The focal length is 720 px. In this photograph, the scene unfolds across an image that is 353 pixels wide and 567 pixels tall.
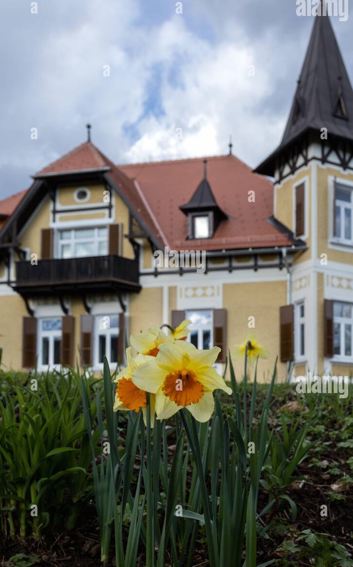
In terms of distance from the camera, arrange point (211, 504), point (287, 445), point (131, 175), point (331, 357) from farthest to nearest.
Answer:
1. point (131, 175)
2. point (331, 357)
3. point (287, 445)
4. point (211, 504)

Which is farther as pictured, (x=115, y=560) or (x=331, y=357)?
(x=331, y=357)

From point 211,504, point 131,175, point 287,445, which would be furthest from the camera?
point 131,175

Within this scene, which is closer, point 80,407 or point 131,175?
point 80,407

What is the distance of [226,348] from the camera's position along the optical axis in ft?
63.8

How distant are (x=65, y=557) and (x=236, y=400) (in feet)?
3.30

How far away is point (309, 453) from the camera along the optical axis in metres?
4.39

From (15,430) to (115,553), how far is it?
677 mm

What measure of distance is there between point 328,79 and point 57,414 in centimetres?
1987

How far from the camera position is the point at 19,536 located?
3144 millimetres

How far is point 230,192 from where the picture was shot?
73.9 ft

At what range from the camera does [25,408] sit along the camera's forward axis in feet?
12.1

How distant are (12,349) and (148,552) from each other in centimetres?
1982

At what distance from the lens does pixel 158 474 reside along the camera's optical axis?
2576mm

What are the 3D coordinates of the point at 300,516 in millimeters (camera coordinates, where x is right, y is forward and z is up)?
(626, 3626, -1171)

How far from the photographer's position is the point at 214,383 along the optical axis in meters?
2.27

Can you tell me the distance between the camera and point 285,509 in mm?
3675

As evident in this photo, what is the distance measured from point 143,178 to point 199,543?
2160 cm

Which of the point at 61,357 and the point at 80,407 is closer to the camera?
the point at 80,407

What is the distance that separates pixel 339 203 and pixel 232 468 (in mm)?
18281

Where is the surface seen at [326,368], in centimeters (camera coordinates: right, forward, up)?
(386, 1852, -218)

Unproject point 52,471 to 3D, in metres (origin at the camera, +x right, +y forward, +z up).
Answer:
(-0.55, 3.17, -0.83)

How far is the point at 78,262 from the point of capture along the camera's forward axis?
805 inches
